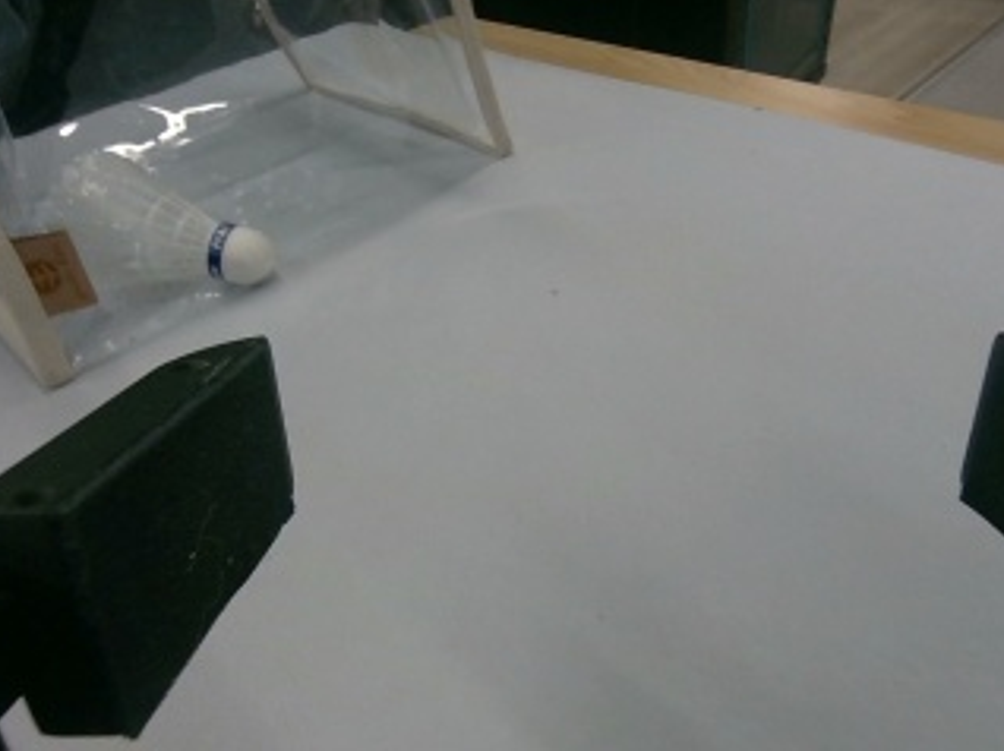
Prompt: Camera distance of the white plastic shuttlecock, in millimetres?
Response: 288 millimeters

Prompt: the white plastic shuttlecock, width
In millimetres, please.
Response: 40 millimeters

